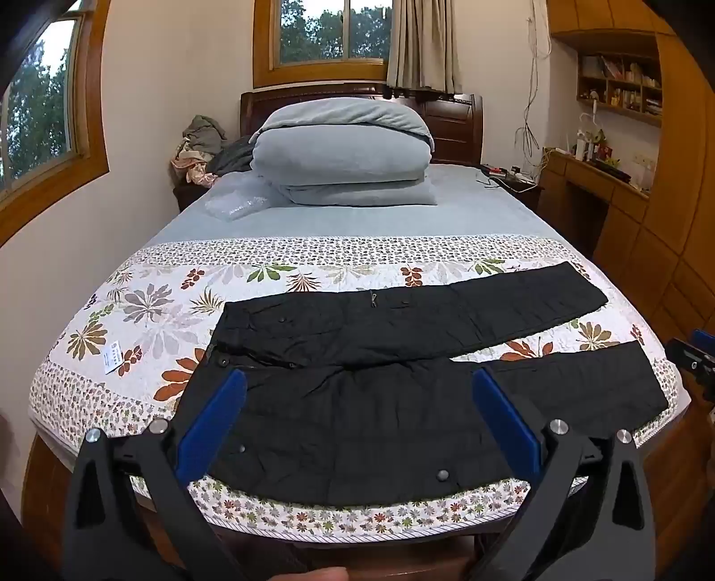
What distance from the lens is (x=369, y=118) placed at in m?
0.92

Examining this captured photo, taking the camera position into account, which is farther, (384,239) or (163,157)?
(163,157)

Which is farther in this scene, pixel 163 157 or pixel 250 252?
pixel 163 157

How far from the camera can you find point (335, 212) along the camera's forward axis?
0.99 meters

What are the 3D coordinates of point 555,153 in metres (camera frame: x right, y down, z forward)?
(1.673, -1.195, 1.679)

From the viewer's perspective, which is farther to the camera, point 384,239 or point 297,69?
point 297,69

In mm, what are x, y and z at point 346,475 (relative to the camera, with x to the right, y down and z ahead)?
(-14, 199, 254)

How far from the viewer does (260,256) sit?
2.346ft

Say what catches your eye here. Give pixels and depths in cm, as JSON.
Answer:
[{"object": "bed", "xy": [358, 215], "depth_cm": 96.6}]

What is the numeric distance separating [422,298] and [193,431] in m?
0.52

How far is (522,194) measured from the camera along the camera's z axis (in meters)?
1.71

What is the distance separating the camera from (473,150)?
5.722 ft

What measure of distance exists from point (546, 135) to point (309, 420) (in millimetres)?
2713

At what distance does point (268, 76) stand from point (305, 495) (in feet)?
7.50

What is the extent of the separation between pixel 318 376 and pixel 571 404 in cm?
40.2

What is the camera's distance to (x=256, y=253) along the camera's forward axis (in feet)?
2.39

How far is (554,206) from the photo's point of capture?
182.0cm

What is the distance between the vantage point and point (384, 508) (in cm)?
24.5
